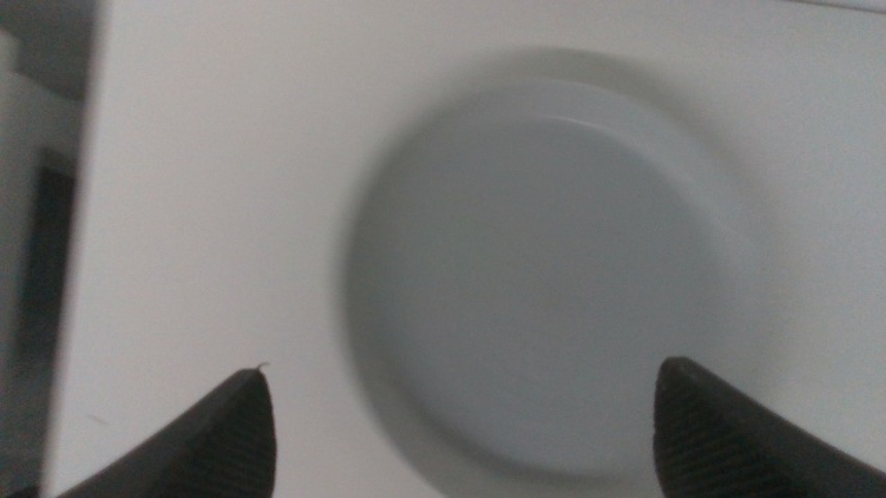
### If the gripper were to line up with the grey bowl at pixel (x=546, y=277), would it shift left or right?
right

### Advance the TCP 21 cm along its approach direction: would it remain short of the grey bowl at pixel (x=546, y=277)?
no

